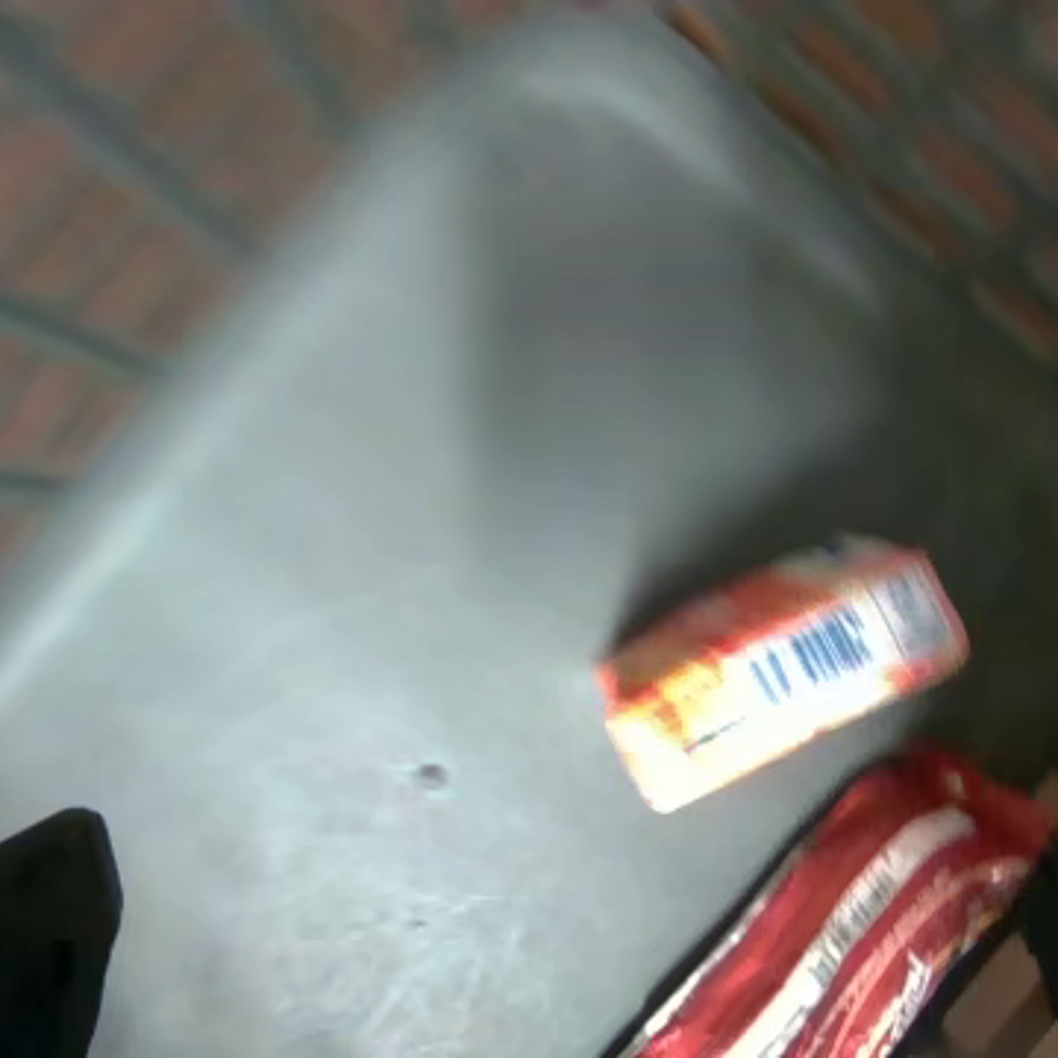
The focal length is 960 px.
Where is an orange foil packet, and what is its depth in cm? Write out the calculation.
Pixel: (824, 636)
Opposite edges: (613, 740), (938, 582)
Size in the image = √((938 − 613)² + (740 − 582)²) = 361 px
Actual size ≈ 7.7 cm
Distance from the camera = focal length × actual size ÷ size in the image = 960 × 7.7 ÷ 361 = 20.5 cm
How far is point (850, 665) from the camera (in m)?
0.20
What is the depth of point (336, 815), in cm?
25.0
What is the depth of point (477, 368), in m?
0.25
